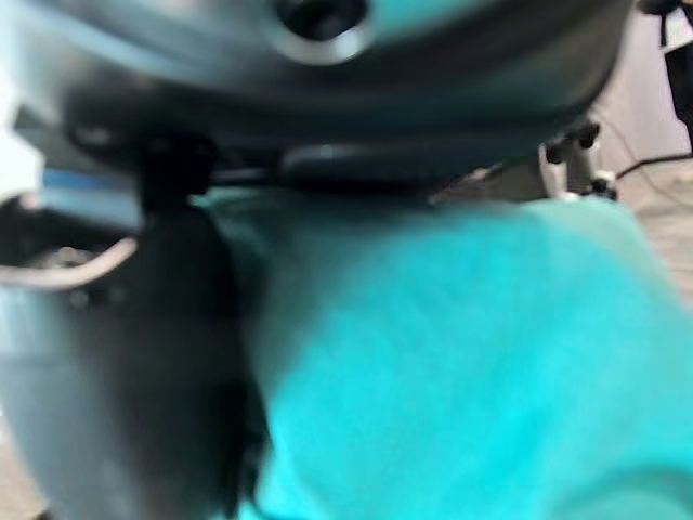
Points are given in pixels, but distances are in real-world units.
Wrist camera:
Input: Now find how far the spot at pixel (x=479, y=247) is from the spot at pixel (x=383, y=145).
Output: 3.8 cm
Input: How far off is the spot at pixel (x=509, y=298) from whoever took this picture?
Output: 8.2 cm
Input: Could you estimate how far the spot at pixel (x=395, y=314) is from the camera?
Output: 7.7 cm
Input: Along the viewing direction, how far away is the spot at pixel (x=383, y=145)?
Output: 6.3 cm
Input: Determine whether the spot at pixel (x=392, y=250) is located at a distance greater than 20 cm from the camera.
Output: No
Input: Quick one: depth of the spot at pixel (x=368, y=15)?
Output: 4.7 cm
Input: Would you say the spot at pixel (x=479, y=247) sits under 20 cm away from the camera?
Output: Yes
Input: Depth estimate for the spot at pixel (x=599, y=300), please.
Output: 9.5 cm
